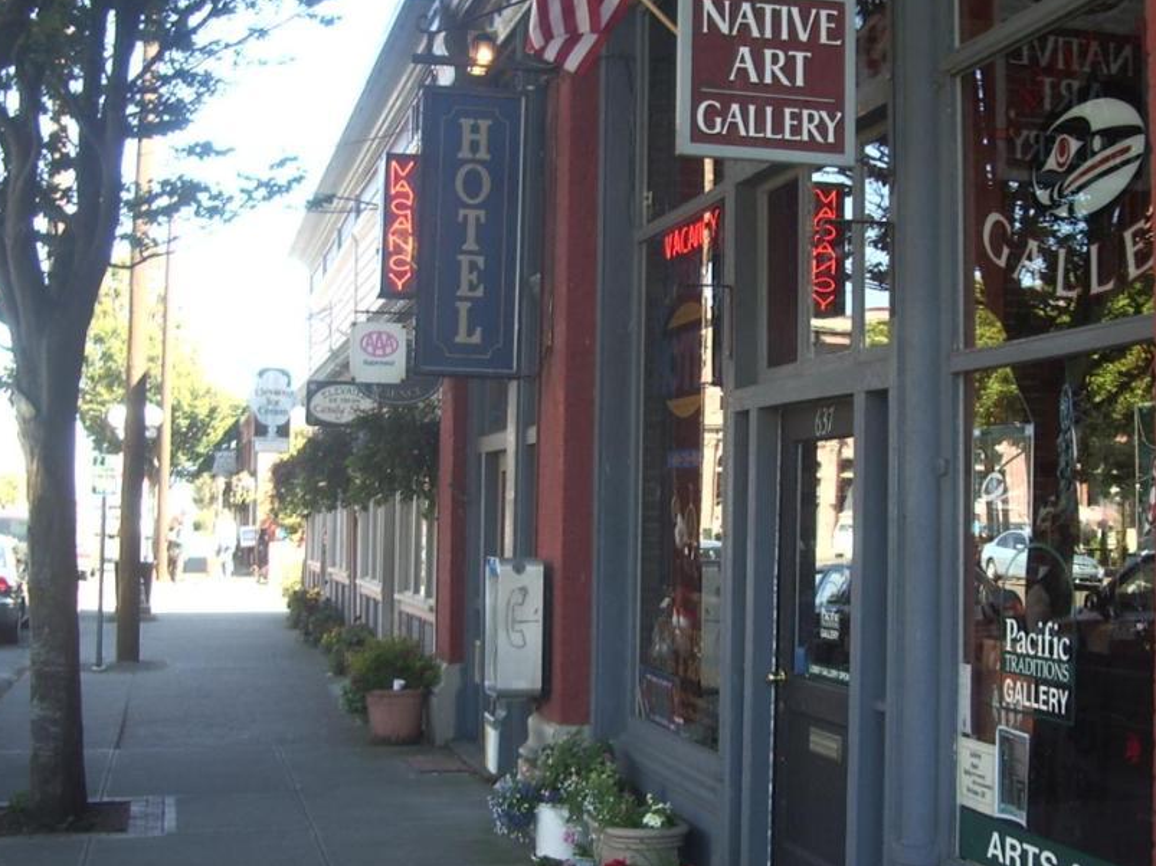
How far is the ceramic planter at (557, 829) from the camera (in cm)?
827.3
